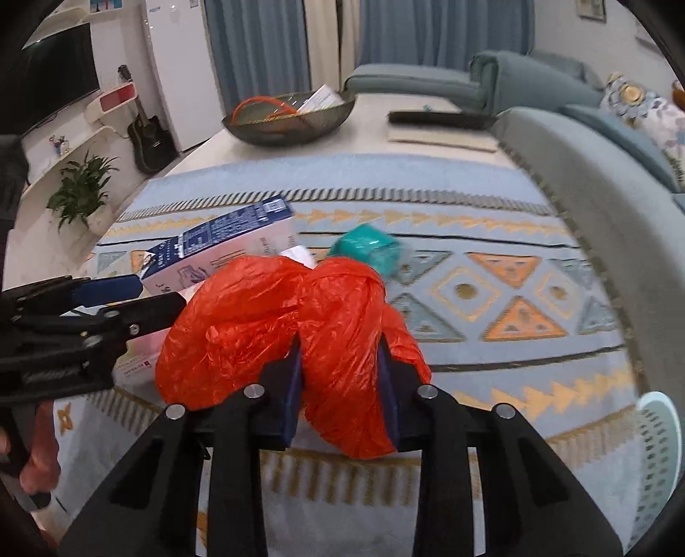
Point (270,136) appears at a camera distance of 0.386 metres.
Looking at point (492,228) and the crumpled orange plastic bag near (291,325), the one further back is point (492,228).
The crumpled orange plastic bag near (291,325) and point (463,357) are 0.121 metres apart.
Between point (305,325) and point (541,354), the greater distance from the camera belongs to point (541,354).
The range from the camera to point (532,106) is 0.761 metres.
The scene depth at point (316,240) is 0.251 metres.
The real-world distance between point (492,228) and point (532,106) is approximately 1.138 metres.
Point (463,357) lies at roughly 0.161 metres from the camera.
